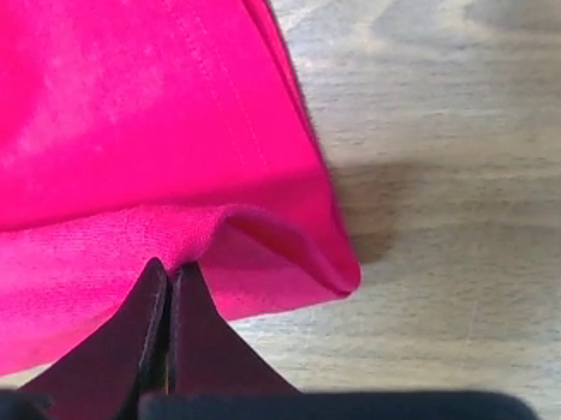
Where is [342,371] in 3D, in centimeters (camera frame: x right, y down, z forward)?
(1.8, 4.9, 21.2)

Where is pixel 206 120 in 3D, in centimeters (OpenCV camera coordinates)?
(-2.3, -2.7, 20.5)

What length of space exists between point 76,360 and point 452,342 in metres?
0.13

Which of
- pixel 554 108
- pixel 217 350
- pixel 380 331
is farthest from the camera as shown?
pixel 380 331

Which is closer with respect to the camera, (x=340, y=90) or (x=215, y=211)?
(x=215, y=211)

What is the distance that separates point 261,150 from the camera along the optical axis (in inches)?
7.92

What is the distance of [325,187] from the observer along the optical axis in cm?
19.7

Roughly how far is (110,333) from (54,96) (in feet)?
0.47

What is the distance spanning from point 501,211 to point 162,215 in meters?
0.09

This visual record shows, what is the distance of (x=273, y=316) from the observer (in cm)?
21.6

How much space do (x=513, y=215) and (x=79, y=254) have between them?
0.12m

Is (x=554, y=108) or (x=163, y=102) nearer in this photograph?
(x=554, y=108)

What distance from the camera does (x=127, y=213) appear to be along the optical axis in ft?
0.57

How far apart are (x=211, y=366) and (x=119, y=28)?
0.476 feet

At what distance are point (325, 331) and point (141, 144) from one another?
8.3cm

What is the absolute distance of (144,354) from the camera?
0.09 m

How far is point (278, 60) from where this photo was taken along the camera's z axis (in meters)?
0.20

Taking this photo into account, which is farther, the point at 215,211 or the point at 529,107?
the point at 529,107

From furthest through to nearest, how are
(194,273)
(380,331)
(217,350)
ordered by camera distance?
(380,331) > (194,273) > (217,350)

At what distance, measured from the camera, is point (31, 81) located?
220 mm

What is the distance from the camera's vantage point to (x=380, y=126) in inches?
7.55

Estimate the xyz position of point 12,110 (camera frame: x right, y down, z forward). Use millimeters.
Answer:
(-93, -35, 225)

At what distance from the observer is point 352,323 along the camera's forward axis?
0.21m
